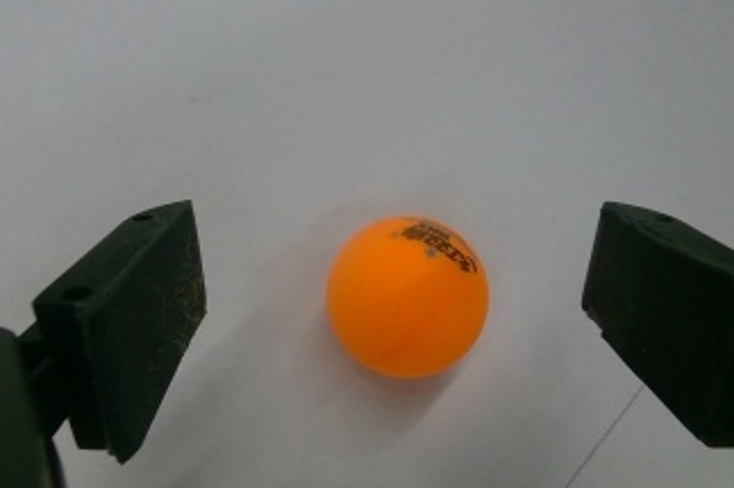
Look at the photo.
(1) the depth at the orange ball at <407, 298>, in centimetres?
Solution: 10.8 centimetres
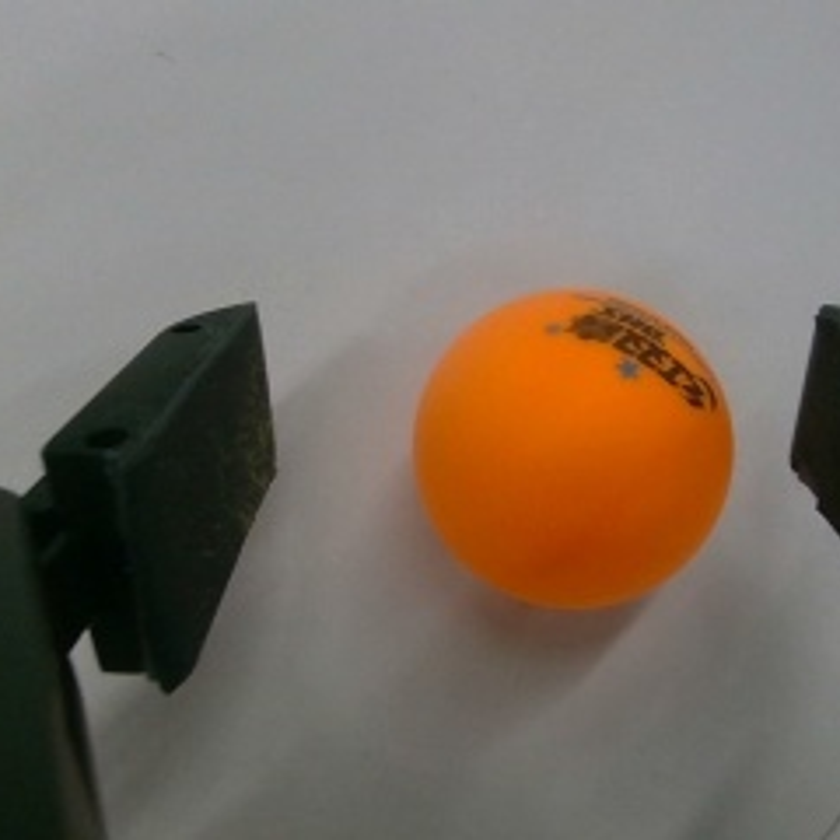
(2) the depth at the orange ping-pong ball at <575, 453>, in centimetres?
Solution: 8.1 centimetres
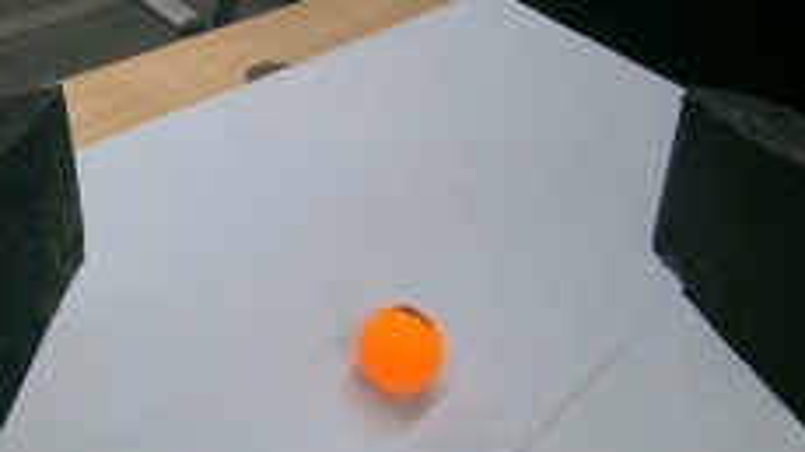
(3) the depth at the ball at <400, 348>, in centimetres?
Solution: 33.7 centimetres
